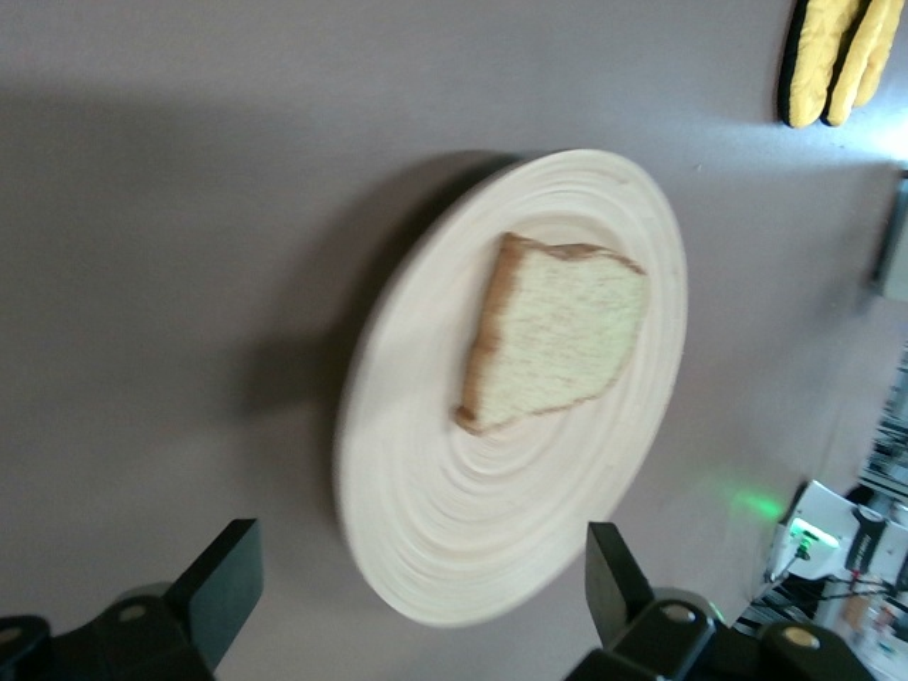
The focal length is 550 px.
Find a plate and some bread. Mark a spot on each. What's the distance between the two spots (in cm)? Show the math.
Plate: at (461, 524), depth ≈ 34.8 cm
Bread: at (565, 305), depth ≈ 33.1 cm
Offset across the image ≈ 15.0 cm
Depth offset = 34.8 − 33.1 = 1.7 cm
Total distance = √(offset across the image² + depth offset²) = √(15.0² + 1.7²) = 15.1 cm
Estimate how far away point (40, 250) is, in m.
0.183
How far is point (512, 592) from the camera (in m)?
0.391
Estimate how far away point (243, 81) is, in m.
0.210
